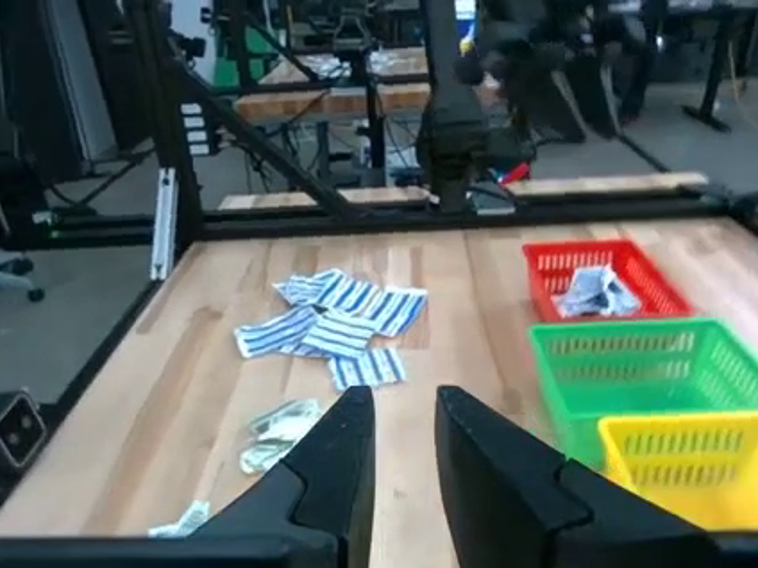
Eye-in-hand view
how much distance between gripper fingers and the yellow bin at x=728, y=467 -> Approximately 0.354 m.
